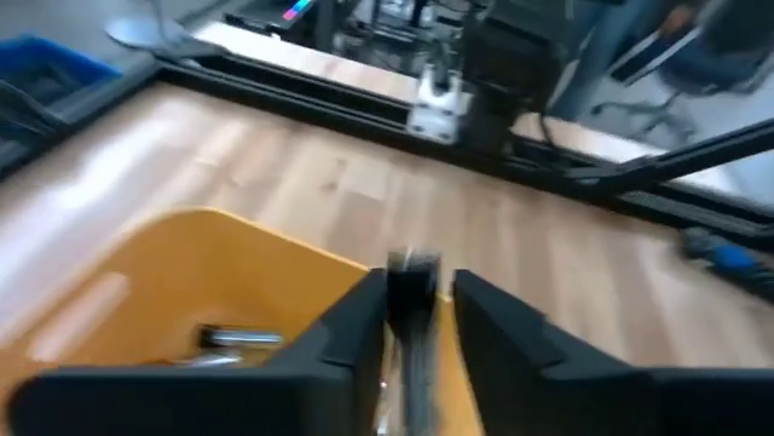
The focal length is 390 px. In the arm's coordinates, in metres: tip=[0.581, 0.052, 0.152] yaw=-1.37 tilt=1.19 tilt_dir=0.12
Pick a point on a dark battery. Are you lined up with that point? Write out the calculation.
Dark battery: pixel (414, 303)
Where the gripper would land if lowered straight down: (425, 289)
Offset right in the image ≈ -0.004 m
Offset up in the image ≈ -0.006 m
Image right, in the arm's axes = (cos(yaw), sin(yaw)) = (cos(-1.37), sin(-1.37)) = (0.199, -0.980)
Image up, in the arm's axes = (-sin(yaw), cos(yaw)) = (0.980, 0.199)
Move = offset right × image right + offset up × image up = -0.004 × (0.199, -0.980) + (-0.006) × (0.980, 0.199) = (-0.007, 0.003) m
New position = tip + move = (0.581, 0.052) + (-0.007, 0.003) = (0.574, 0.055) m
Distance to move = √((-0.007)² + 0.003²) = 0.008 m
Lined up (within 0.02 m)? 0.008 < 0.02, so yes
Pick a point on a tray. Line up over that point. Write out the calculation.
Tray: pixel (272, 288)
Where the gripper would land if lowered straight down: (425, 289)
Offset right in the image ≈ -0.060 m
Offset up in the image ≈ 0.081 m
Image right, in the arm's axes = (cos(yaw), sin(yaw)) = (cos(-1.37), sin(-1.37)) = (0.199, -0.980)
Image up, in the arm's axes = (-sin(yaw), cos(yaw)) = (0.980, 0.199)
Move = offset right × image right + offset up × image up = -0.060 × (0.199, -0.980) + 0.081 × (0.980, 0.199) = (0.067, 0.075) m
New position = tip + move = (0.581, 0.052) + (0.067, 0.075) = (0.648, 0.127) m
Distance to move = √(0.067² + 0.075²) = 0.101 m
Lined up before moving (within 0.02 m)? 0.101 ≥ 0.02, so no
